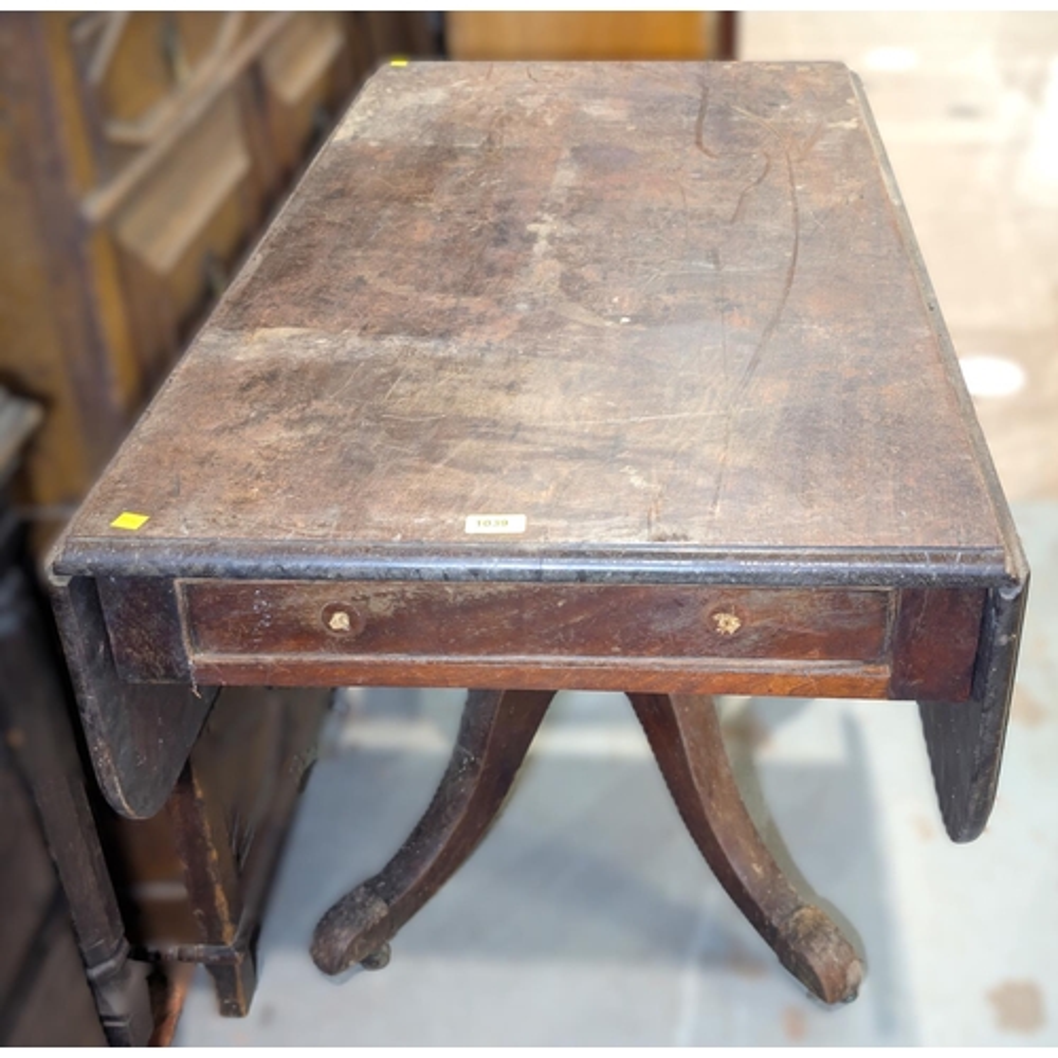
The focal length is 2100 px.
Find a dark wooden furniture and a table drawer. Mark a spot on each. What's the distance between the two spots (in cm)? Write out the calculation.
Dark wooden furniture: pixel (561, 462), depth: about 129.9 cm
Table drawer: pixel (551, 635), depth: about 127.5 cm
Offset in the image plane: about 10.7 cm
Depth offset = 129.9 - 127.5 = 2.4 cm
Straight-line distance = sqrt(offset in the image plane^2 + depth offset^2) = sqrt(10.7^2 + 2.4^2) = 11.0 cm
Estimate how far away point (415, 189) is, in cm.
167.5
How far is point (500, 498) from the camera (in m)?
1.269
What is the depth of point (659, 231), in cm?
158.6
